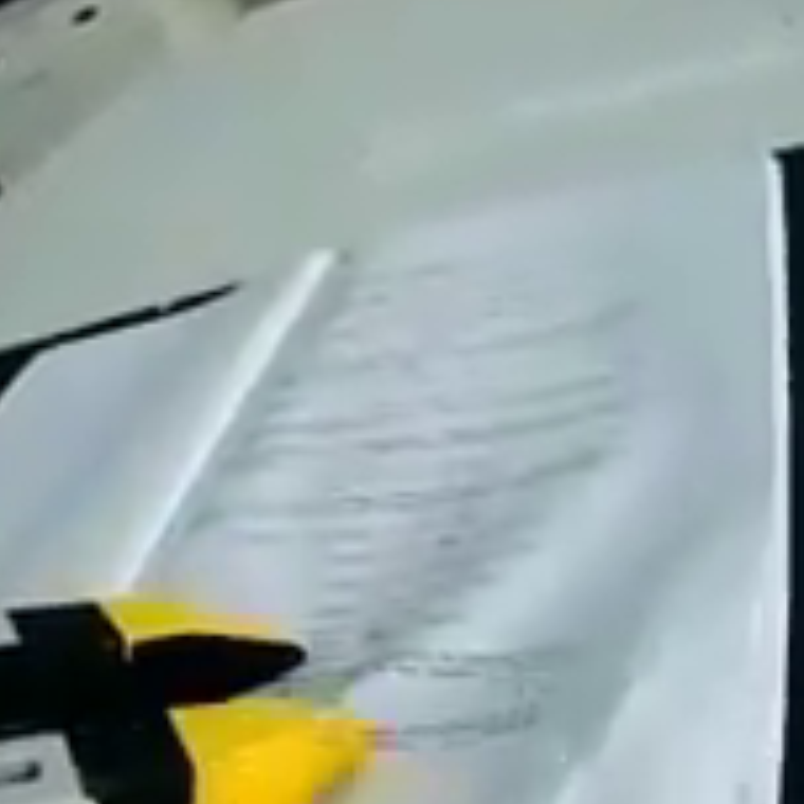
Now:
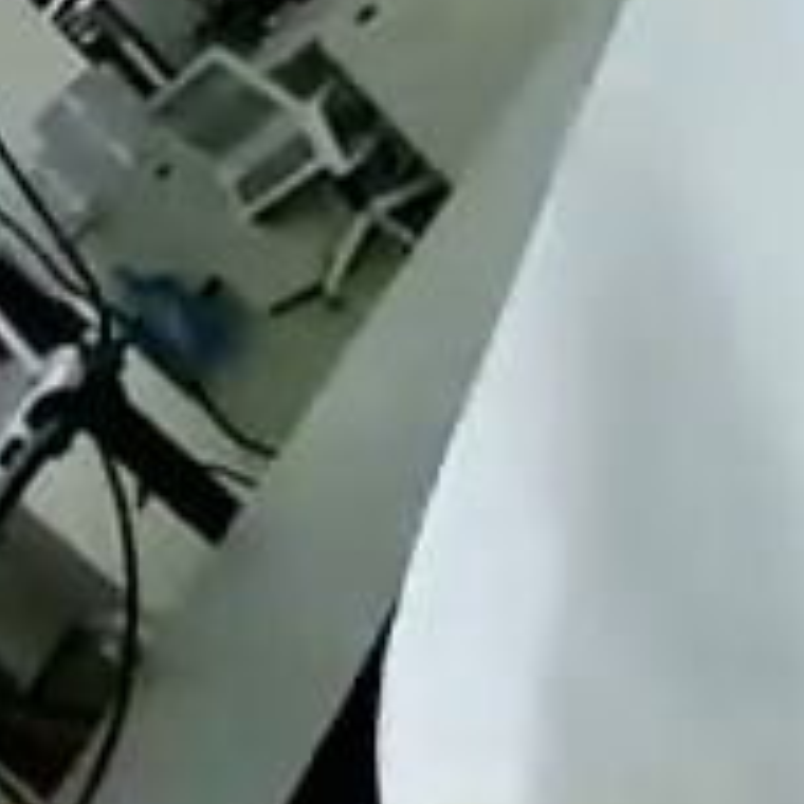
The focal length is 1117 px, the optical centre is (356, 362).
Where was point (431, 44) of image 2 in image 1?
[28, 104]
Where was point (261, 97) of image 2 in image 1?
out of view
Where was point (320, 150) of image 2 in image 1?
out of view
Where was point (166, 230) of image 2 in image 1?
out of view
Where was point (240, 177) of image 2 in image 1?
out of view
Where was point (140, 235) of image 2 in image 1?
out of view
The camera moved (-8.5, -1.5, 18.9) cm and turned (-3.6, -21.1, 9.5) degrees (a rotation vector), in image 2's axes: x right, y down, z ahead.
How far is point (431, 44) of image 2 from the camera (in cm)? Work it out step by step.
Same point in image 1: (28, 104)
Lens distortion: too large to triangulate
Depth by eye ≈ 269.5 cm
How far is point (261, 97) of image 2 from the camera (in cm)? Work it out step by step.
Same point in image 1: out of view, so can't triangulate
Depth by eye ≈ 317.8 cm
